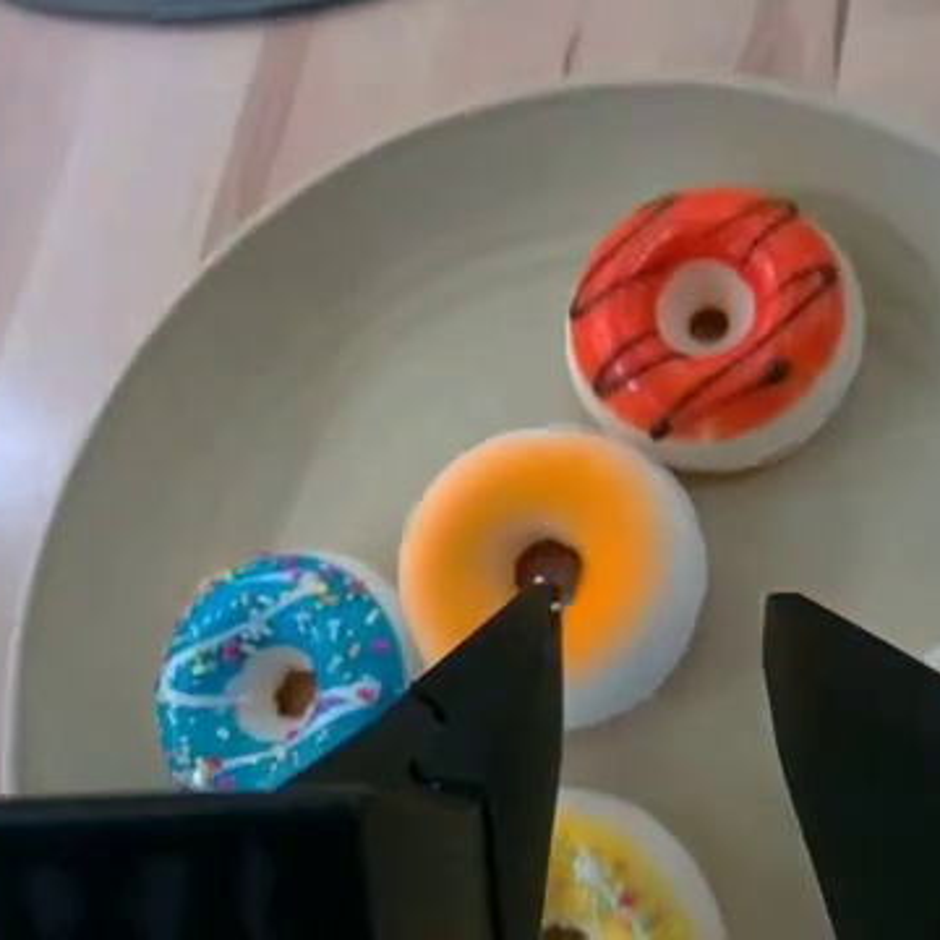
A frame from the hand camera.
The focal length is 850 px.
Q1. Counting items across the picture from one side, which side, right or left, should you count from for the red donut at 711,319 to be counted before the blue donut at 283,672?
A1. Right.

Q2. To stop the blue donut at 283,672 from being pushed sideways into the red donut at 711,319, which side of the blue donut at 283,672 should a stopper go on, left or right, as the camera sees it?
A2. Right.

